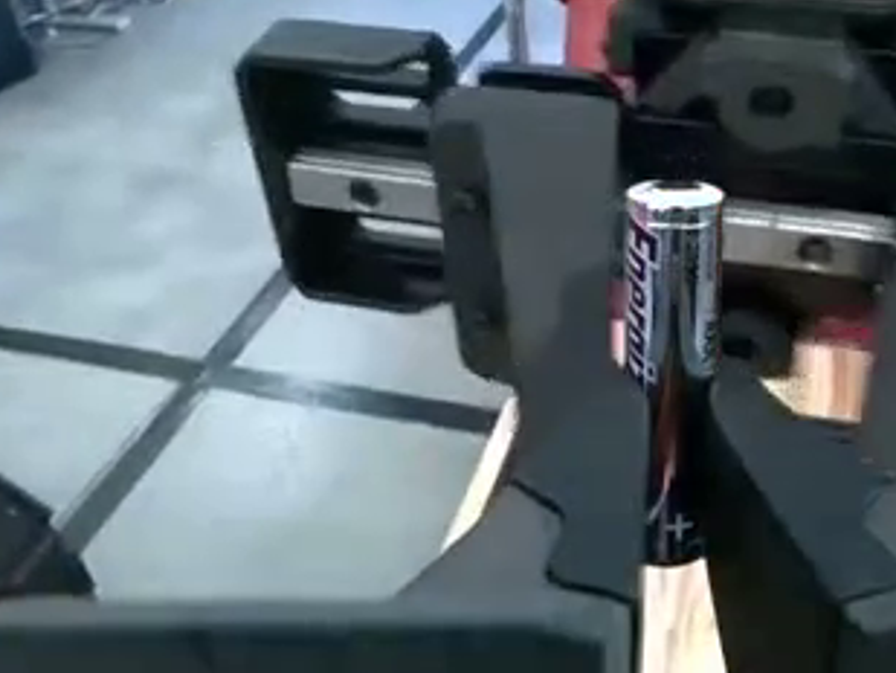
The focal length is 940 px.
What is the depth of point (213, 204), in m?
2.355
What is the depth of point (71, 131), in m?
2.733
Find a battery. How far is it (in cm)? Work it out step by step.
Location: (671, 230)
Edges: (674, 181), (674, 564)
Apparent span = 564 - 181 = 383 px
Actual span ≈ 4.2 cm
Depth = focal length * actual span / apparent span = 940 * 4.2 / 383 = 10.3 cm
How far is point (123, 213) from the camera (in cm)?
233.8
